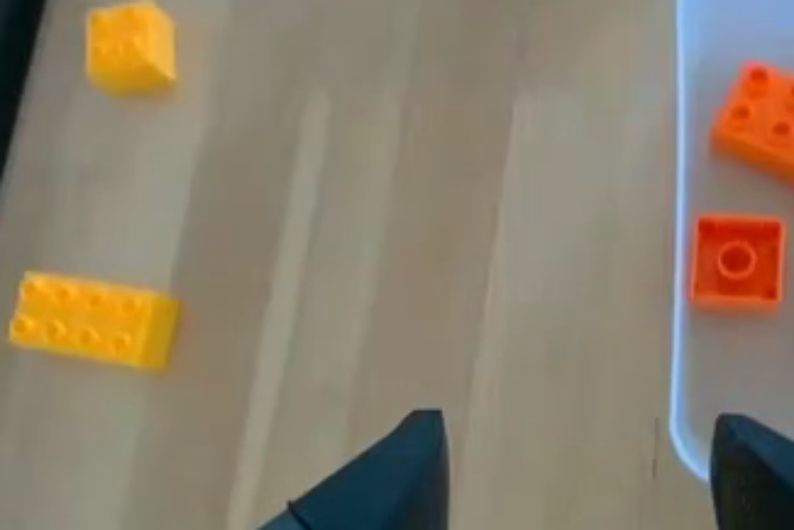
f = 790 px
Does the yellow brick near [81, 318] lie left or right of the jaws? left
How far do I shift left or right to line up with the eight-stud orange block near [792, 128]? 9.5 centimetres to the right
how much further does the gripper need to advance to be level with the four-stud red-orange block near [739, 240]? 19.3 centimetres
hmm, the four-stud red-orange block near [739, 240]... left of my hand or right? right
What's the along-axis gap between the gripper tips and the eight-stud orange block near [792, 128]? 20.6 centimetres
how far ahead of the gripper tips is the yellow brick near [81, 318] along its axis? 21.5 centimetres
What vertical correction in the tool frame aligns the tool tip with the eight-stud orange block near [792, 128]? 2.2 centimetres up
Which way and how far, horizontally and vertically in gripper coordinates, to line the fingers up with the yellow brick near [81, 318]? 19.1 centimetres to the left, then 5.8 centimetres down
